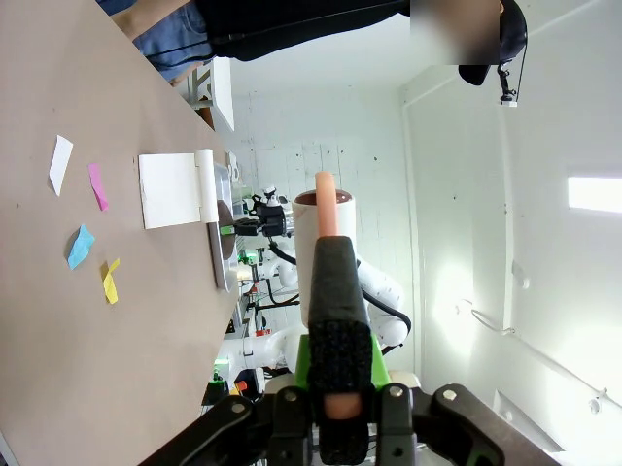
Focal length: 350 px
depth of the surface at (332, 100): 389 cm.
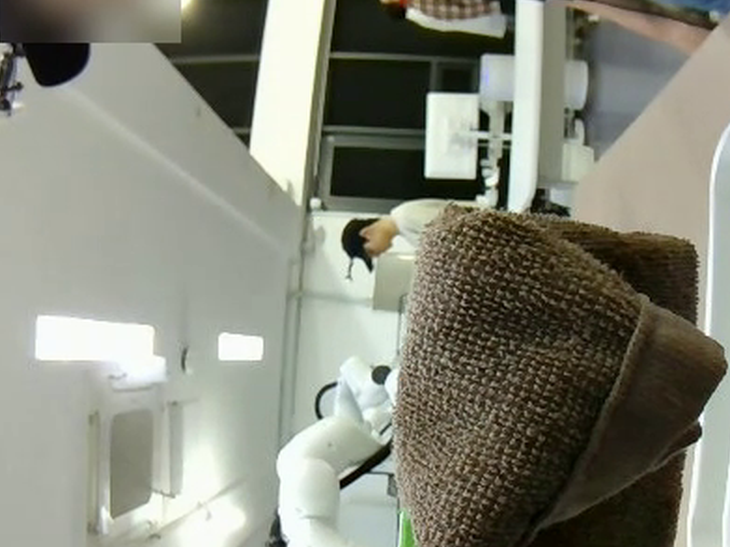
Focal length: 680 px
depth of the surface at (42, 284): 251 cm.
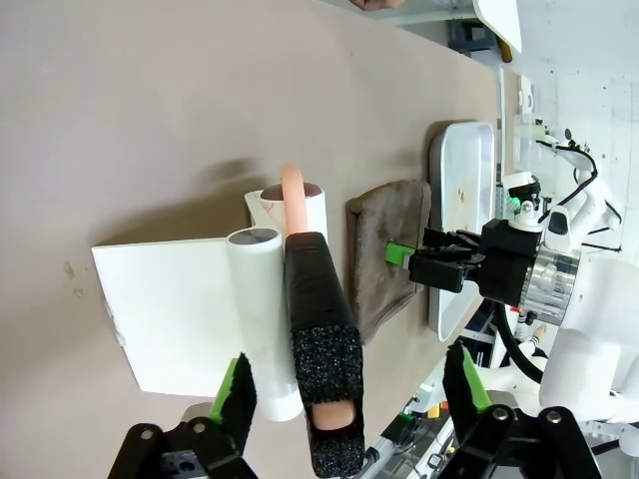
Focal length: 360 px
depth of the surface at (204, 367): 20 cm.
